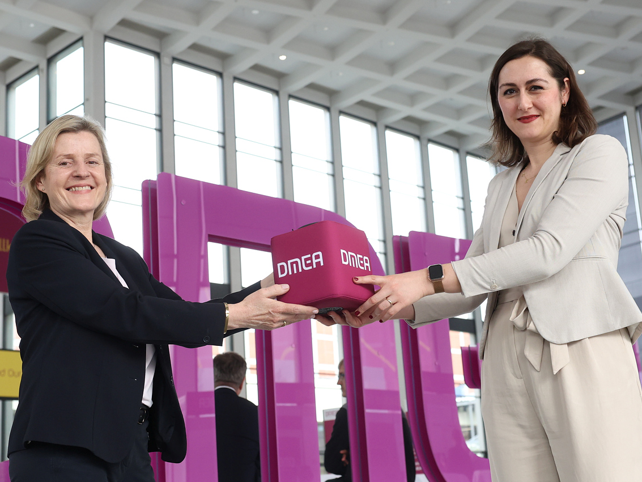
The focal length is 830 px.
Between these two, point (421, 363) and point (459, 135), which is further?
point (459, 135)

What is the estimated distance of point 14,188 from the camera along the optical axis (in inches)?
132

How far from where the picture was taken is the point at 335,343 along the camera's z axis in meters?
19.3

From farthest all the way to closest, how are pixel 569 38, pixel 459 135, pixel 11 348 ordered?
pixel 459 135 → pixel 569 38 → pixel 11 348

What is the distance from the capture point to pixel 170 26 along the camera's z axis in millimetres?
16986

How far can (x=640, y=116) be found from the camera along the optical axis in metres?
23.5

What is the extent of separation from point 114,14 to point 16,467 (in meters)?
15.5

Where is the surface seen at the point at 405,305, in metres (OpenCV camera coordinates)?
(0.24, 0.18, 2.32)

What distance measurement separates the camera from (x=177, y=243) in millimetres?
3702

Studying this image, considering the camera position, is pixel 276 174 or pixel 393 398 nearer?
pixel 393 398

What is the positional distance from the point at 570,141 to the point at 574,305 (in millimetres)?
499

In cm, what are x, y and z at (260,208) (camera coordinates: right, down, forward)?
(-30, -16, 413)

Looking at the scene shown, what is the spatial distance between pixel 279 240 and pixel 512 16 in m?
17.3

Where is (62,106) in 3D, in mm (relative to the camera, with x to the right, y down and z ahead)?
(-5294, -2742, 16871)

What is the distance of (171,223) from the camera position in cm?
370

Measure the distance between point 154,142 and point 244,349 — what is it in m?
4.71

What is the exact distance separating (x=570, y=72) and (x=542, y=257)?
23.6 inches

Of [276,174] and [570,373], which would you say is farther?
[276,174]

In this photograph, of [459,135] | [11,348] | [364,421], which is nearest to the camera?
[364,421]

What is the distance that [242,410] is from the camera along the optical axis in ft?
15.2

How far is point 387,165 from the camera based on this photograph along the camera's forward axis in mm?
21759

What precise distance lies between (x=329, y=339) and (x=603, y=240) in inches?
696

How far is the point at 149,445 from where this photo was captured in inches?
83.1
